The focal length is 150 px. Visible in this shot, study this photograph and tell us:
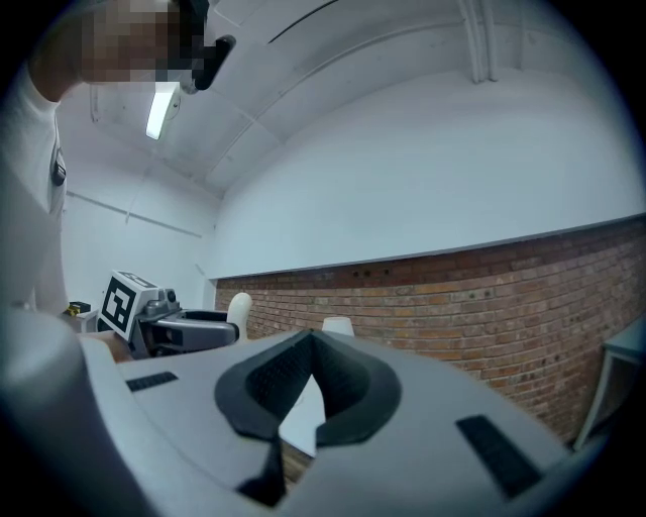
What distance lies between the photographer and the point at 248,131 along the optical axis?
1.431 meters

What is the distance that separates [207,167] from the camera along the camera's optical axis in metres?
1.834

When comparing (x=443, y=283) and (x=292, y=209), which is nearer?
(x=443, y=283)

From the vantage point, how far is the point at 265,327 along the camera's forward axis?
128.2cm

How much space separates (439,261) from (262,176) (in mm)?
1945

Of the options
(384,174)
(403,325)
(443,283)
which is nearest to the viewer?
(443,283)

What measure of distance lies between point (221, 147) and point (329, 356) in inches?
100.57

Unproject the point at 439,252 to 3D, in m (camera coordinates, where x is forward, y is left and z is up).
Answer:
(0.628, -0.569, 0.021)

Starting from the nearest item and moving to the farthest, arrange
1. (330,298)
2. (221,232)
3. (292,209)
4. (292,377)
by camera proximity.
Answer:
1. (292,377)
2. (330,298)
3. (292,209)
4. (221,232)

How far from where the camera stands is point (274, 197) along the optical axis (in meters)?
1.399

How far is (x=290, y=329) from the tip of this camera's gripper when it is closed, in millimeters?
1169

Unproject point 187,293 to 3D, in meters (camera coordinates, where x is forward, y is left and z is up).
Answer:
(1.751, 1.928, -0.518)

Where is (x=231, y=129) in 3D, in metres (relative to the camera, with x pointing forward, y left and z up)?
(1.375, 1.092, 1.557)

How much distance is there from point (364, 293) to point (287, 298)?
64.9 centimetres

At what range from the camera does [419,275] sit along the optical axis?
0.732 meters

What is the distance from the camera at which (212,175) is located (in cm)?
200.0

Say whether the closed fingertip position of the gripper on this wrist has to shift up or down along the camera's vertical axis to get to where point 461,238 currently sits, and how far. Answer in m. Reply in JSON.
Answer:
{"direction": "up", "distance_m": 0.136}

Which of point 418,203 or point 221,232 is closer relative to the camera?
point 418,203

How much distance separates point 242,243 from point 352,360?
173.4cm

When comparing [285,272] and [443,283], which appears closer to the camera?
[443,283]

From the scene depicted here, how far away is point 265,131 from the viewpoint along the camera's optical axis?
1.464 meters

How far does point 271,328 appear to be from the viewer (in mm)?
1242

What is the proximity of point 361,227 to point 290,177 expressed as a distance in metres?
0.930

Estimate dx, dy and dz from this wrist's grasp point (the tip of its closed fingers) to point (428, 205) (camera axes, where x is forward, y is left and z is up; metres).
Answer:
(0.546, -0.544, 0.313)

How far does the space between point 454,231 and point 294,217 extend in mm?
1035

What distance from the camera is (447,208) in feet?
1.958

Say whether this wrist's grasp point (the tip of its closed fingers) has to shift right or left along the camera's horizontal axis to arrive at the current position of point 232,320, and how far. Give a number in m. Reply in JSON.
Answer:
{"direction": "left", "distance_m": 0.106}
